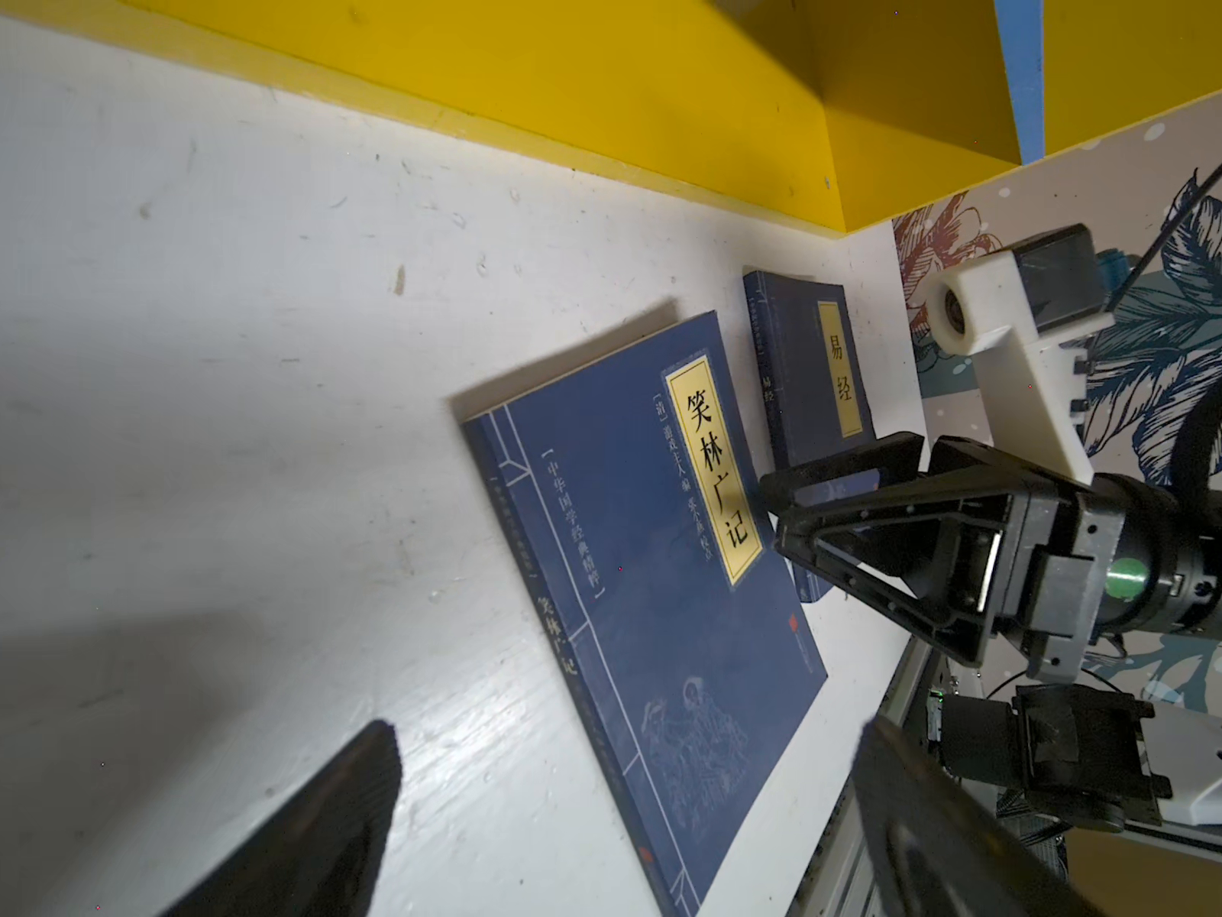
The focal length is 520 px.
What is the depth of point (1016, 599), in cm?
17.6
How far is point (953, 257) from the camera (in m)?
0.666
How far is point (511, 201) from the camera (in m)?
0.172
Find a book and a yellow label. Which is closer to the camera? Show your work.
Book: pixel (615, 456), depth ≈ 17.8 cm
Yellow label: pixel (692, 387), depth ≈ 21.6 cm
Depths: 17.8 < 21.6
Closer: book
